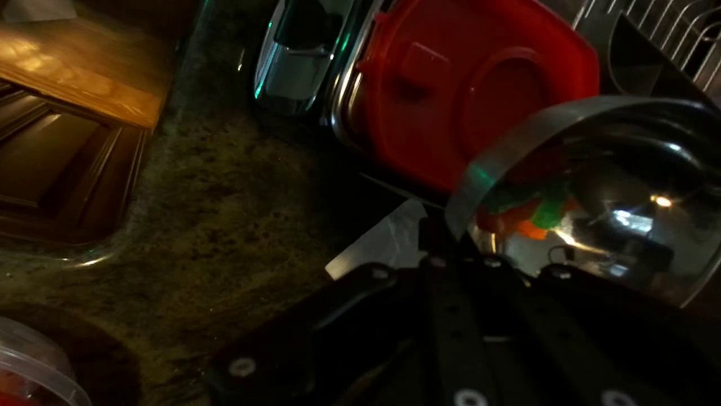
**Question:** For my depth test, please say which of the bowl at column 636, row 226 and the surface at column 12, row 372 is the farther object. (Use "None" if it's out of view.)
**Answer:** the surface at column 12, row 372

**Question:** Locate the metal rack with one point. (Use "None" if it's out of view.)
**Answer:** column 681, row 33

